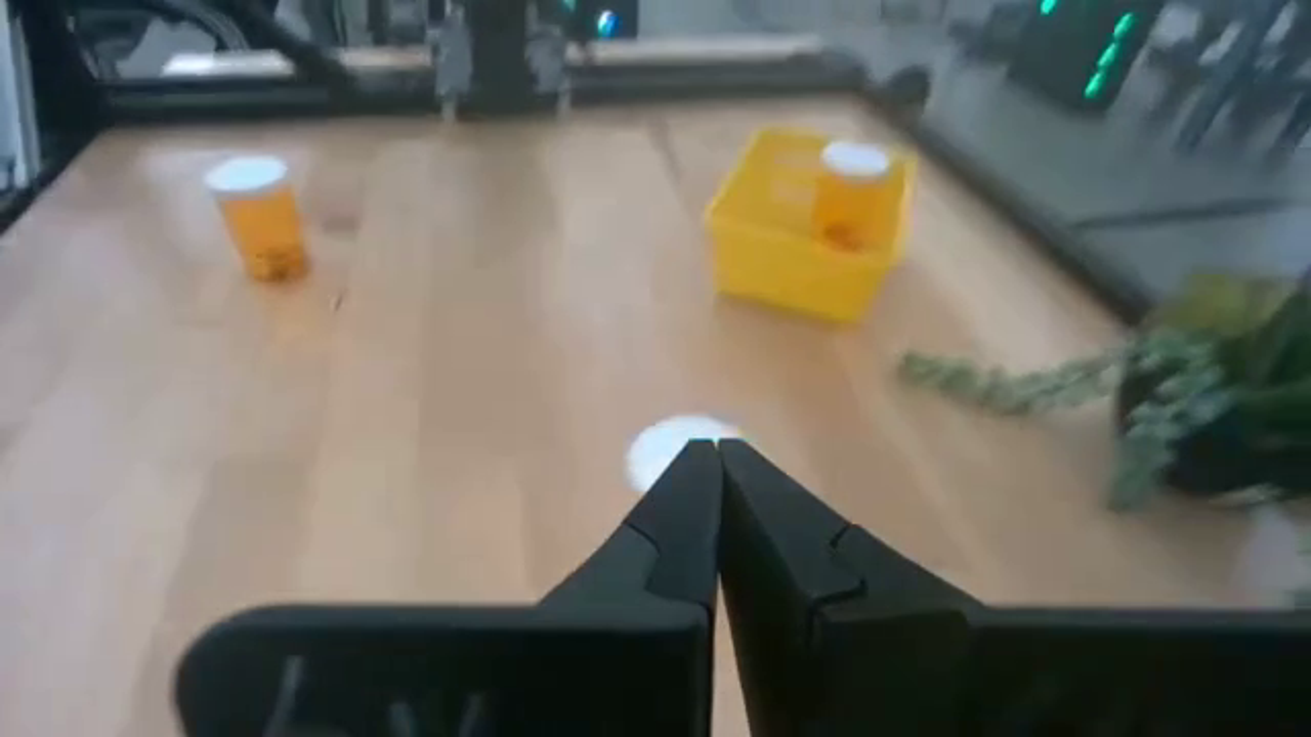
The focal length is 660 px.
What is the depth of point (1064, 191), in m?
2.533
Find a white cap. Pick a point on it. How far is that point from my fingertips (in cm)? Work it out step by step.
Where the fingertips would meet: at (716, 476), depth ≈ 10.9 cm
White cap: at (248, 175), depth ≈ 38.1 cm
Ahead = object depth - fingertip depth = 38.1 - 10.9 = 27.2 cm
Right of the fingertips ≈ -24.8 cm
Down from the fingertips ≈ -13.0 cm
Total distance = √(ahead² + right² + down²) = √(27.2² + (-24.8)² + (-13.0)²) = 39.0 cm
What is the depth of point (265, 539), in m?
0.280
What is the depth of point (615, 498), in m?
0.304
